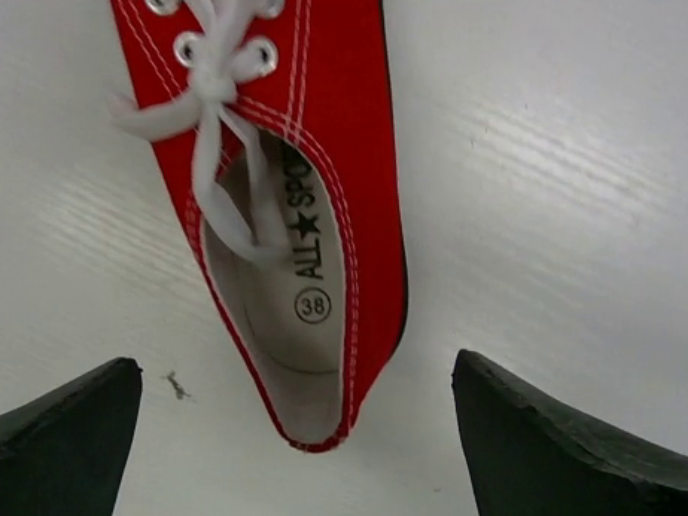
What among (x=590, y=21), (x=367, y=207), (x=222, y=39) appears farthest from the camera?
(x=590, y=21)

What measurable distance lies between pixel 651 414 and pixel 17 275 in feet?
0.845

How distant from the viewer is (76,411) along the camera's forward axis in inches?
4.19

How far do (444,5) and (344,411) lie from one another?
142 millimetres

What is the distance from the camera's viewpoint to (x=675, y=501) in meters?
0.058

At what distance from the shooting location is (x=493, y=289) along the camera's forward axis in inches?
8.85

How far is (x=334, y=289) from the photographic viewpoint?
7.38 inches

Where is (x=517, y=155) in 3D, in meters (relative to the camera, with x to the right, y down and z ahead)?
(0.062, -0.037, 0.216)

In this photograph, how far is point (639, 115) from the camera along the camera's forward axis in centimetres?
21.3

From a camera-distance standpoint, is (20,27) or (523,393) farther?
(20,27)

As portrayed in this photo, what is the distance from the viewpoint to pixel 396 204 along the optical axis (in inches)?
8.06

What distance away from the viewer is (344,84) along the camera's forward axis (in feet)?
0.584

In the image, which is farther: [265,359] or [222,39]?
[265,359]

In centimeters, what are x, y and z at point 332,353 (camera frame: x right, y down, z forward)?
(-0.4, 3.1, 19.2)

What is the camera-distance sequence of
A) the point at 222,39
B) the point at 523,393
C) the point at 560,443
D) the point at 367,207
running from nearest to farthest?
the point at 560,443
the point at 523,393
the point at 222,39
the point at 367,207

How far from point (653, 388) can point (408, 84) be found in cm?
14.9

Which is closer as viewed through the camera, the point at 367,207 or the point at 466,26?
the point at 367,207

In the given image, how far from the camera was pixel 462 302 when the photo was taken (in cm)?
22.6

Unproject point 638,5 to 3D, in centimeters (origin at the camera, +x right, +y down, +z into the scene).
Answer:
(9.9, -8.5, 20.7)

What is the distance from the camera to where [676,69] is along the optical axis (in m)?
0.210

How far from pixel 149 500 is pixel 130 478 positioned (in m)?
0.013

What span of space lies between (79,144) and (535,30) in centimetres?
17.0
